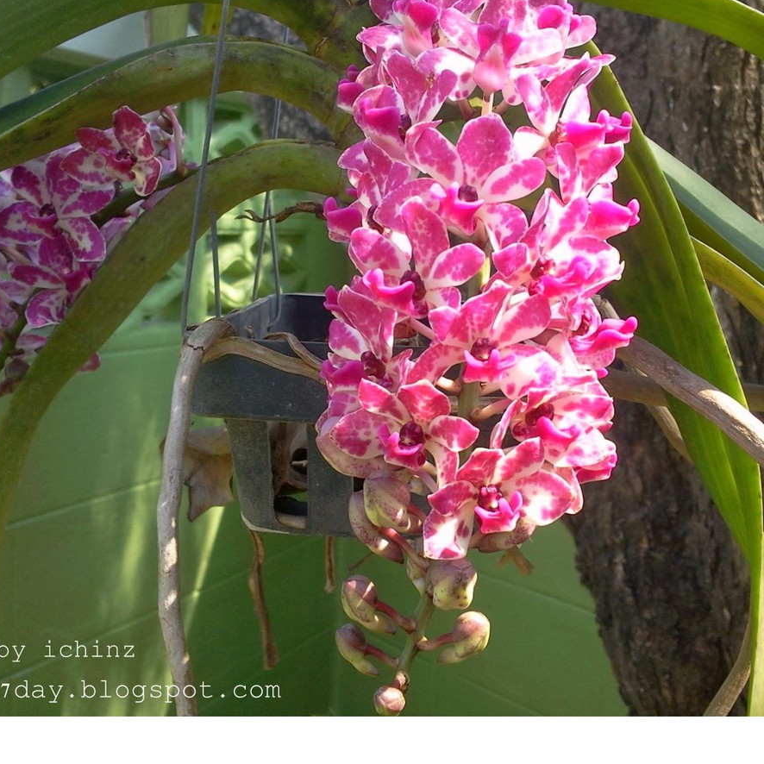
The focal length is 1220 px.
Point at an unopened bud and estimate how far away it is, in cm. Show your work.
Location: (370, 531)
Edges: (349, 502), (400, 563)
Size in the image = √((400 − 349)² + (563 − 502)²) = 80 px
Real size ≈ 2.0 cm
Distance from the camera = focal length × real size ÷ size in the image = 1220 × 2.0 ÷ 80 = 30.5 cm
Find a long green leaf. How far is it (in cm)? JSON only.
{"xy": [65, 362], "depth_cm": 43.5}
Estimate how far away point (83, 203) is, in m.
0.44
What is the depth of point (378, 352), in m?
0.30
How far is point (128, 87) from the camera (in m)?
0.40
